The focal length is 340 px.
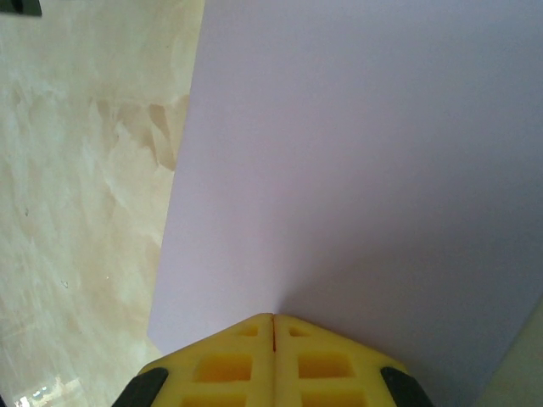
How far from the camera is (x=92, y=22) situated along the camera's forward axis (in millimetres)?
133

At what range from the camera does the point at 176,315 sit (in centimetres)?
12.1

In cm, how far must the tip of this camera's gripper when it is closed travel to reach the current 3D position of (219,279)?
2.4

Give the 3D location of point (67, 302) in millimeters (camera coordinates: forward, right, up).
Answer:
(180, -112, -52)

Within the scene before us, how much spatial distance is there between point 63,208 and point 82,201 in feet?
0.074

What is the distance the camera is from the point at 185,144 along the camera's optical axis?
108 mm

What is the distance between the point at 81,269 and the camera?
0.166 meters

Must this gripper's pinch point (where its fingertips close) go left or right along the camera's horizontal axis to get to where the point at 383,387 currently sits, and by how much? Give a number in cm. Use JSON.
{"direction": "right", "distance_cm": 1.9}

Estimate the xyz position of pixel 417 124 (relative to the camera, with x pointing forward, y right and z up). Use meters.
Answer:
(0.065, 0.029, 0.016)

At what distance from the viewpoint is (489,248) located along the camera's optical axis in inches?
2.39

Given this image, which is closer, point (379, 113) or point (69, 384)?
point (379, 113)

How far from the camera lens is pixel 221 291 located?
0.104 m

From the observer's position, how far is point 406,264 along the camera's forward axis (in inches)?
2.73

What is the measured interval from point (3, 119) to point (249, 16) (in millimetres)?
199

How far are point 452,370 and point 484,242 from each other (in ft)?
0.088

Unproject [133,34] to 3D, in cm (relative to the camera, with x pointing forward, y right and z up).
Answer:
(11.8, -4.9, 6.2)

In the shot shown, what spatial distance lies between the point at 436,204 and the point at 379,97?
0.025 metres

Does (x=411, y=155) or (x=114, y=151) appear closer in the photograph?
(x=411, y=155)

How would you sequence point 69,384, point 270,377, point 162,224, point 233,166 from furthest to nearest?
point 69,384 > point 162,224 > point 233,166 > point 270,377

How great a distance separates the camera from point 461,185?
6.2 centimetres

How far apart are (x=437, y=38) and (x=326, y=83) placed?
0.023 meters

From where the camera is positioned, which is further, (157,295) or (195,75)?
(157,295)

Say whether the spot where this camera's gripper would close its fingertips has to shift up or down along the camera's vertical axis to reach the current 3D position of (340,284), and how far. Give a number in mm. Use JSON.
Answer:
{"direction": "up", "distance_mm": 17}

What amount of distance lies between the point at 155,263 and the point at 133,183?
32 mm

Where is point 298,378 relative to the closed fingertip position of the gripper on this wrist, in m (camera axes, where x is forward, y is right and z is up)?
(-0.033, 0.004, 0.004)

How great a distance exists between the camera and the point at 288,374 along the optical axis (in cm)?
6.2

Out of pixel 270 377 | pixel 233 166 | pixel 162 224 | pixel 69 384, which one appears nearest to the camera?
pixel 270 377
